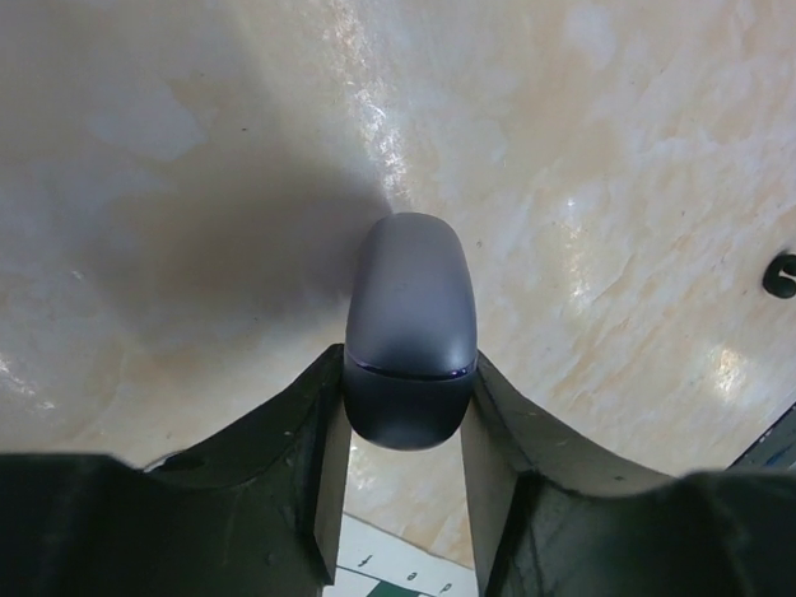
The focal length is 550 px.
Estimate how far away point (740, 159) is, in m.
0.246
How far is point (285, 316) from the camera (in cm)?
15.2
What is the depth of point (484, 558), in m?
0.103
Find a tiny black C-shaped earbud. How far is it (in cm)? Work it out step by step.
Position in the image: (788, 265)
Edge pixels: (775, 296), (792, 255)
Size in the image = √((792 − 775)² + (296 − 255)²) = 44 px
Real size ≈ 2.5 cm
Distance = focal length × real size / size in the image = 550 × 2.5 / 44 = 31.2 cm
